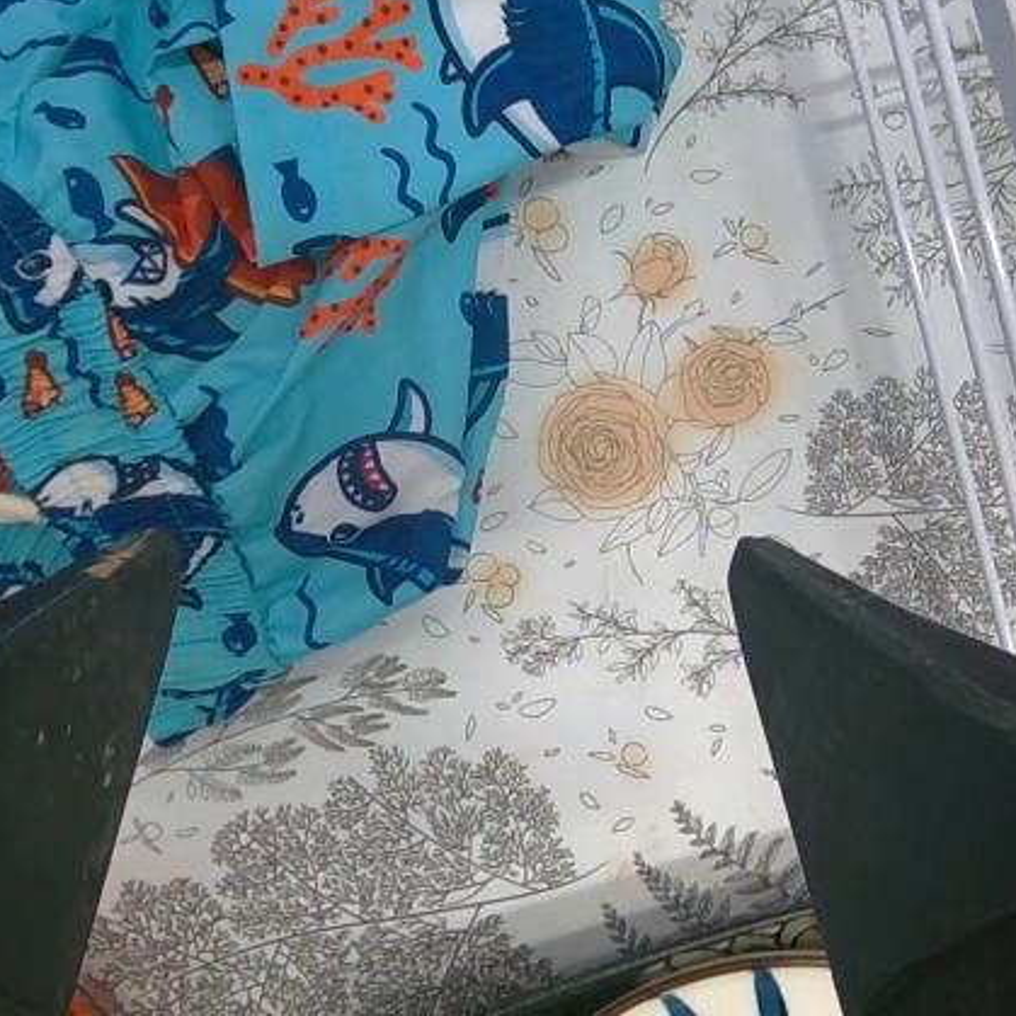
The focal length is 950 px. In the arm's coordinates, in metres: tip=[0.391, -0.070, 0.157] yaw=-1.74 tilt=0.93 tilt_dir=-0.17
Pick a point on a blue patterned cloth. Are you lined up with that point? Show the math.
Blue patterned cloth: at (166, 263)
Going straight down, the gripper lands at: (459, 532)
Gap right in the picture: about -0.076 m
Gap up in the picture: about 0.069 m
Picture right, in the arm's axes = (cos(yaw), sin(yaw)) = (cos(-1.74), sin(-1.74)) = (-0.168, -0.986)
Picture up, in the arm's axes = (-sin(yaw), cos(yaw)) = (0.986, -0.168)
Move = gap right * picture right + gap up * picture up = -0.076 * (-0.168, -0.986) + 0.069 * (0.986, -0.168) = (0.081, 0.063) m
Target = tip + move = (0.391, -0.070) + (0.081, 0.063) = (0.472, -0.007) m
Length of the move = sqrt(0.081^2 + 0.063^2) = 0.103 m
Lined up (within 0.02 m)? 0.103 >= 0.02, so no
